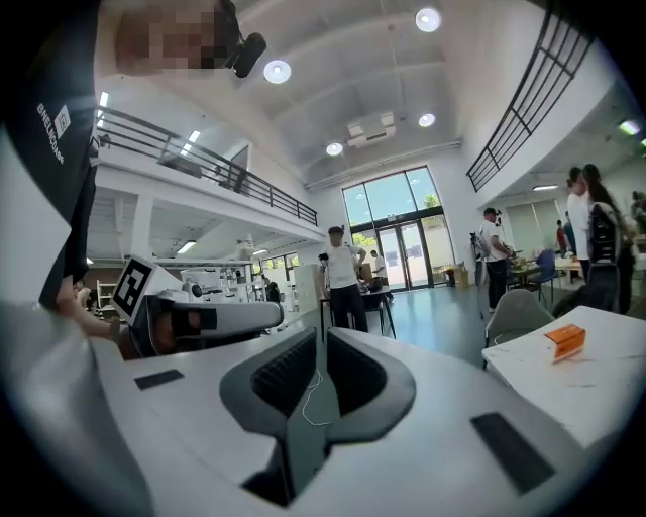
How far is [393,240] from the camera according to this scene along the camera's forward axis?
512.9cm

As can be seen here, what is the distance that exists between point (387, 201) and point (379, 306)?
4.121 metres

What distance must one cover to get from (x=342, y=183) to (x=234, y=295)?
5.268m

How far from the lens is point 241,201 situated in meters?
2.672

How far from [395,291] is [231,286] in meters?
4.968

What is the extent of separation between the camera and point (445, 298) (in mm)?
3198

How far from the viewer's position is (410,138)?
3.938m

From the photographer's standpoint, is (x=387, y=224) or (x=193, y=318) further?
(x=387, y=224)

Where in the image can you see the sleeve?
(61, 122)

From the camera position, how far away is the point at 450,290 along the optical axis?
370.9 centimetres

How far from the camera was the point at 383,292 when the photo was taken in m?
2.238

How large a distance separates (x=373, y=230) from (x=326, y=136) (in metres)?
3.473

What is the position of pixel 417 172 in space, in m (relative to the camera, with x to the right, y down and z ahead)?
(3.335, -3.032, 4.576)

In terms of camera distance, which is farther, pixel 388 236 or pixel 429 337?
pixel 388 236

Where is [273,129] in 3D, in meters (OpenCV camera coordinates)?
(-1.389, -3.403, 3.277)

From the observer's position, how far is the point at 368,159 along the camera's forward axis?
4.675m

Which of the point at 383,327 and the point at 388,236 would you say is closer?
the point at 383,327

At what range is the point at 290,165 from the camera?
4.734 meters

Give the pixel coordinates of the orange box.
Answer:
[565,340]
